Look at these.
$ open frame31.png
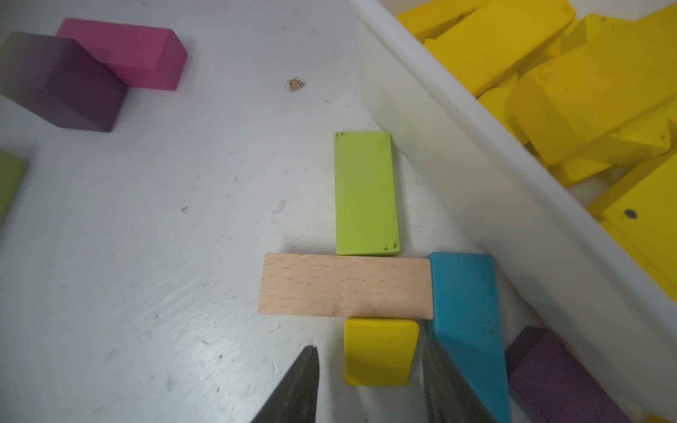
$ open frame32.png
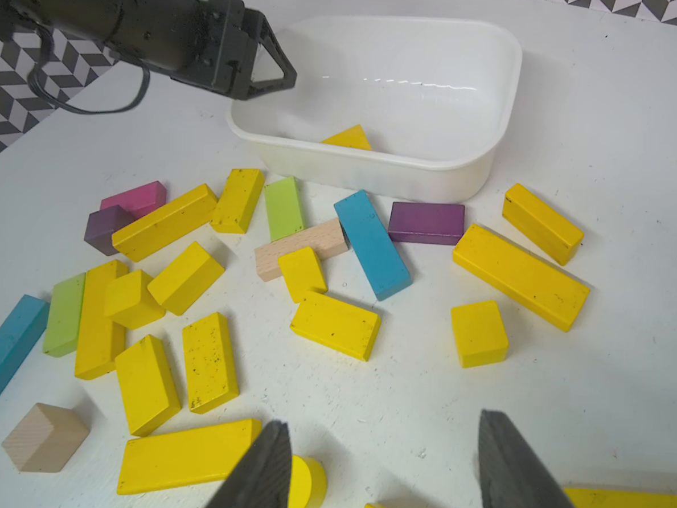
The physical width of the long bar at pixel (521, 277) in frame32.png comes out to 3.3 centimetres.
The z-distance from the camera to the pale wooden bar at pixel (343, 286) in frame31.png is 9.9 centimetres.
